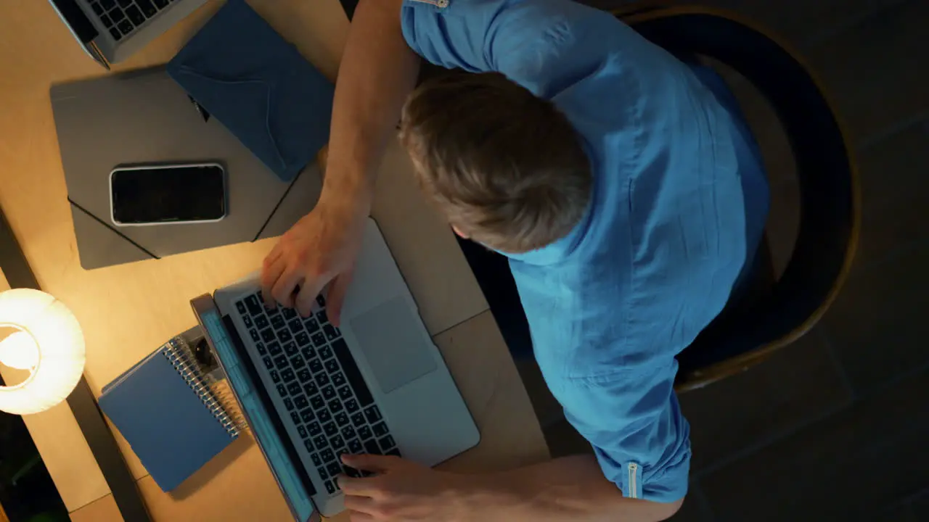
Camera distance of the surface at column 372, row 204?
A) 244mm
B) 1072mm
C) 512mm
D) 2245mm
B)
The surface at column 239, row 122 — depth?
A) 1050mm
B) 3118mm
C) 1809mm
D) 5371mm
A)
How far is the black smartphone at column 168, row 194 from me, looking through this camera?
A) 533mm
B) 1055mm
B)
From where this photo was taken, how far away is the laptop key at column 352, row 373?
A) 247mm
B) 121mm
C) 506mm
D) 1038mm
D)
What is the distance between the silver laptop at column 337, row 380 and the laptop key at column 352, row 373, measured point to point?
23mm
Give the depth of the laptop keyboard at column 318, row 386 relative to the camera.
A) 1030mm
B) 6541mm
C) 1908mm
D) 3533mm
A)
What is the Euclidean distance between the black smartphone at column 168, row 194 and the spiral notebook at column 171, row 412?
A) 284mm
B) 421mm
A)
